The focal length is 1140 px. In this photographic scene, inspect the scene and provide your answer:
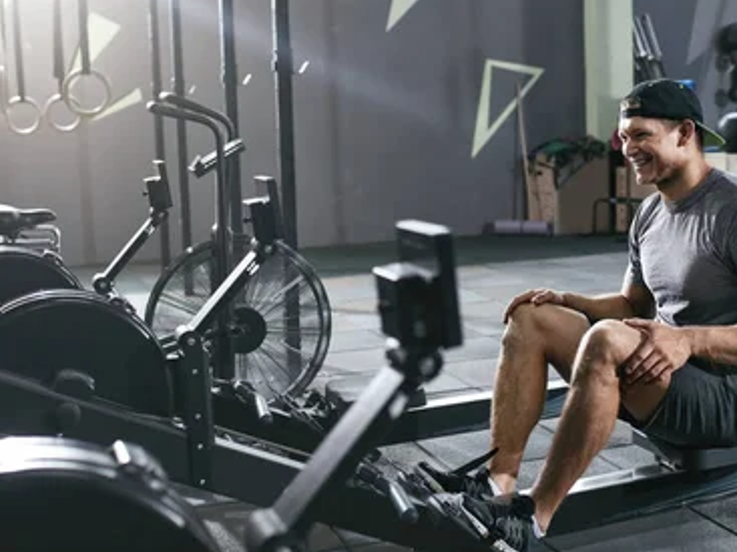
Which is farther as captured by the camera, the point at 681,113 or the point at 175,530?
the point at 681,113

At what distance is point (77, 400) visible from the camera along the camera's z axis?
2.50 meters

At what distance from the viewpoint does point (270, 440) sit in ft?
9.82

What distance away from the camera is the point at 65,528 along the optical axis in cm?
133

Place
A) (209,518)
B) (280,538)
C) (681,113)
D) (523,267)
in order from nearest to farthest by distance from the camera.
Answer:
(280,538) → (681,113) → (209,518) → (523,267)

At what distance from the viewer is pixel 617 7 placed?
9346 millimetres

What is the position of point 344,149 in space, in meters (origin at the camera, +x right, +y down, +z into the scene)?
(-0.19, -1.00, 9.03)

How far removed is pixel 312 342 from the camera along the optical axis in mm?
3869

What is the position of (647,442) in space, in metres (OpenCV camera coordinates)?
(0.66, 0.39, 2.66)

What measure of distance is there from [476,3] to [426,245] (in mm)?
8232

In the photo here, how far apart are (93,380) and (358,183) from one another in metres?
6.52

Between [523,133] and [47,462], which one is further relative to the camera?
[523,133]

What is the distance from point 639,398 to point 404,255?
1153 mm

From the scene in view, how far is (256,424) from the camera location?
2.98m

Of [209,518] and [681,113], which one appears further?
[209,518]

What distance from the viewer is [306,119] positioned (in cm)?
891

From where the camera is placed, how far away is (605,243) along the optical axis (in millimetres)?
8485

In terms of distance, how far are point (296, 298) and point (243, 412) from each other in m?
0.86

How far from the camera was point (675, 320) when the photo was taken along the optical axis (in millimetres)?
2595

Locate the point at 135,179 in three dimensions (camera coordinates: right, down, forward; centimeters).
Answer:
(-170, -71, 848)

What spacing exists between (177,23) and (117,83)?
3685mm

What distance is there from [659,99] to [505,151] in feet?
23.1

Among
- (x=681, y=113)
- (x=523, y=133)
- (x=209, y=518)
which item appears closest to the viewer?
(x=681, y=113)
